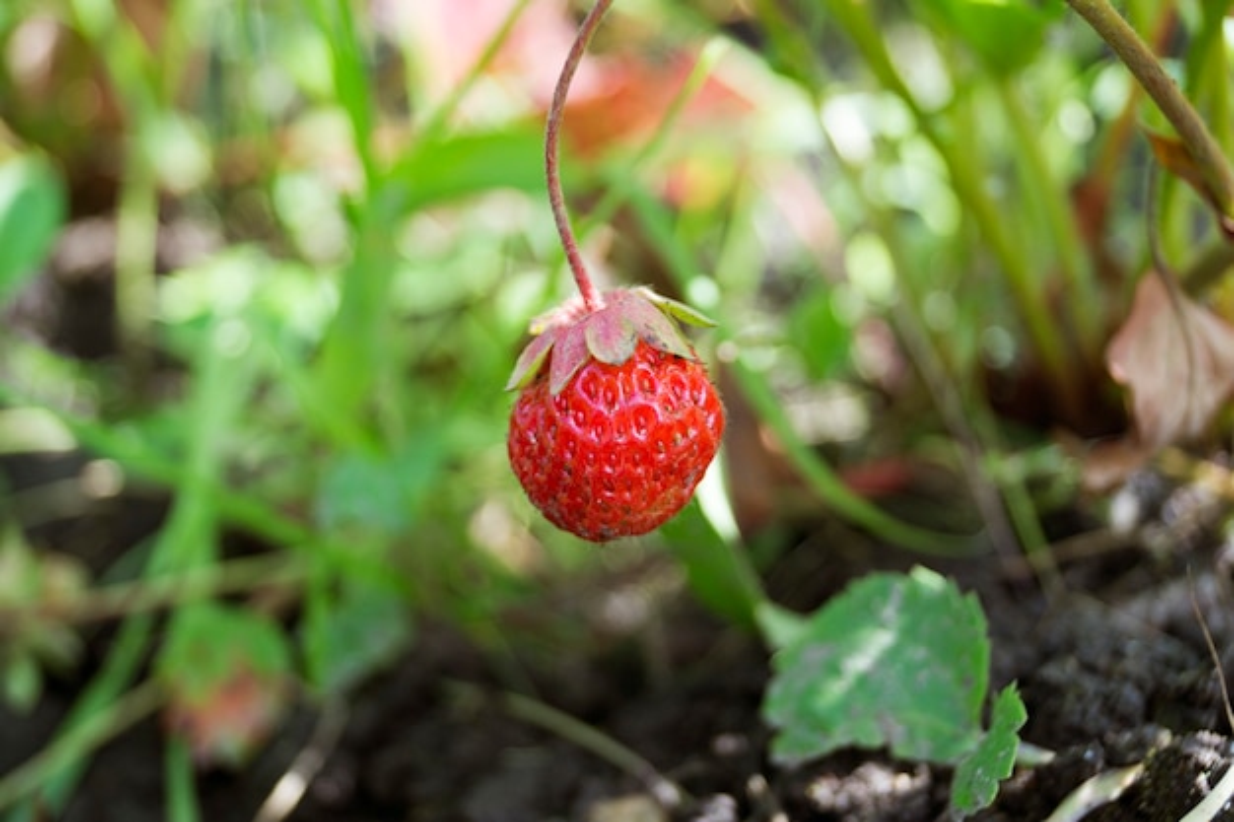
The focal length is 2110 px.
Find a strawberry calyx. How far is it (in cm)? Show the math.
Location: (604, 336)
Endpoints: (515, 363), (694, 310)
Span in the image = sqrt((694 - 515)^2 + (363 - 310)^2) = 187 px
Real span: about 2.1 cm
Distance = focal length * real span / span in the image = 2110 * 2.1 / 187 = 23.7 cm
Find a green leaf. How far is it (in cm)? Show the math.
Location: (884, 673)
Endpoints: (765, 718), (984, 633)
Span in the image = sqrt((984 - 765)^2 + (718 - 633)^2) = 235 px
Real span: about 2.8 cm
Distance = focal length * real span / span in the image = 2110 * 2.8 / 235 = 25.1 cm
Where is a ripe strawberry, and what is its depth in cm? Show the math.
Location: (614, 416)
Endpoints: (596, 541), (629, 290)
Span in the image = sqrt((629 - 596)^2 + (541 - 290)^2) = 253 px
Real span: about 2.8 cm
Distance = focal length * real span / span in the image = 2110 * 2.8 / 253 = 23.4 cm
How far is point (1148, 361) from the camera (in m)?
0.264
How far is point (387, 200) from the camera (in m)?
0.294
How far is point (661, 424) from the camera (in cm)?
23.0
